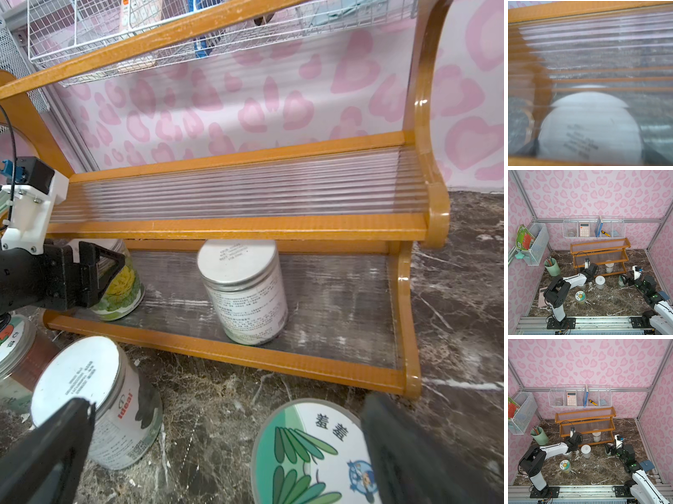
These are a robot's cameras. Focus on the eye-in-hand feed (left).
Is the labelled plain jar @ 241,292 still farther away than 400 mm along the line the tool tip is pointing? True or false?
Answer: False.
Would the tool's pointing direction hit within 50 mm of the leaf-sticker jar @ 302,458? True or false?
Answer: False.
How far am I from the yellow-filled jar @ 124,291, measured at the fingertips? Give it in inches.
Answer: 13.2
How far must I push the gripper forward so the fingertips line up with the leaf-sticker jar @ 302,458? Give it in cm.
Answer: 4.6
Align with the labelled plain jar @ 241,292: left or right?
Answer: right
